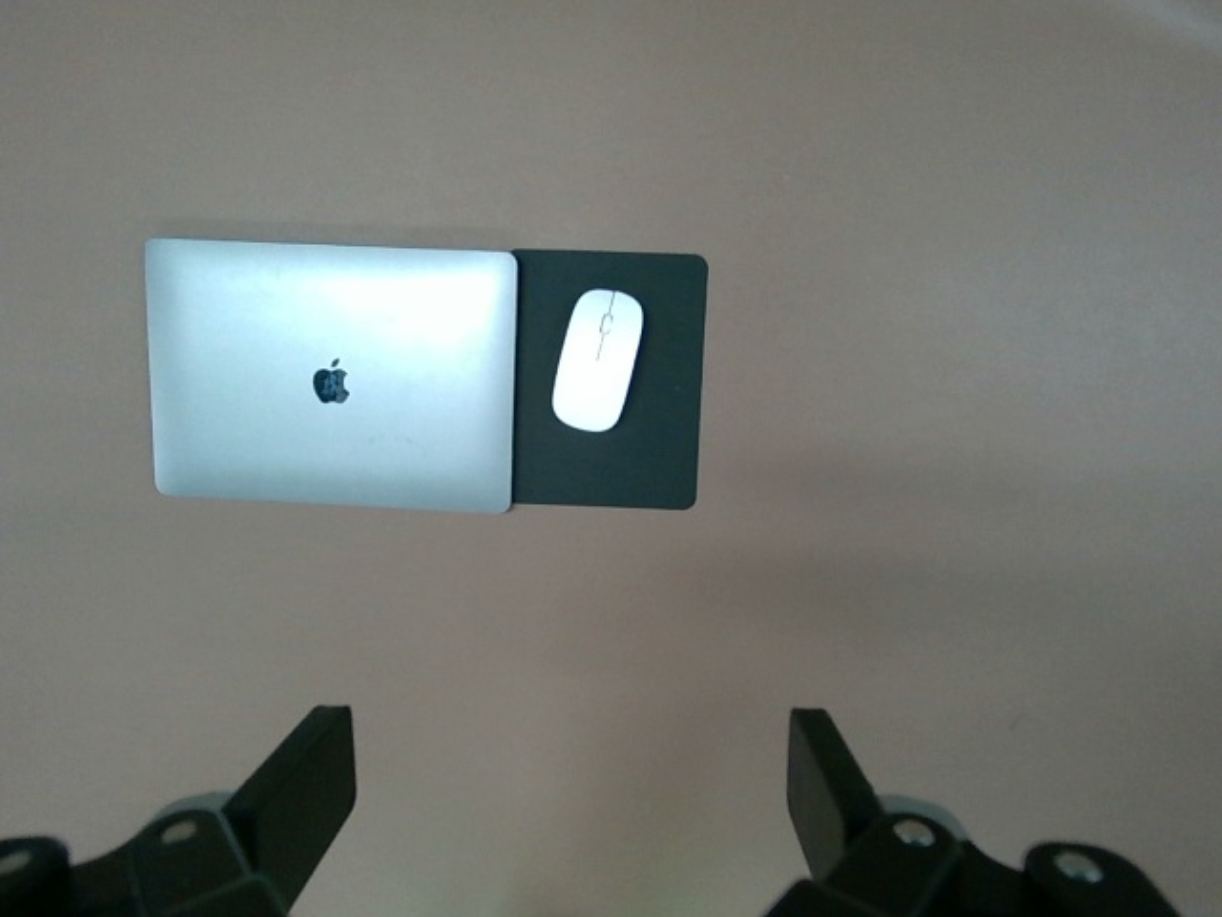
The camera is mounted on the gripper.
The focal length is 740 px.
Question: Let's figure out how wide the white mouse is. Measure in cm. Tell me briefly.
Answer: About 5.8 cm, judging by the image.

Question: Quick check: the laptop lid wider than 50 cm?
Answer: No.

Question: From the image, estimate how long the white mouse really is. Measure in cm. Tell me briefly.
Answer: Around 11.5 cm, longest side.

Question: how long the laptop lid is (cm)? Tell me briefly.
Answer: Somewhere around 30.4 cm.

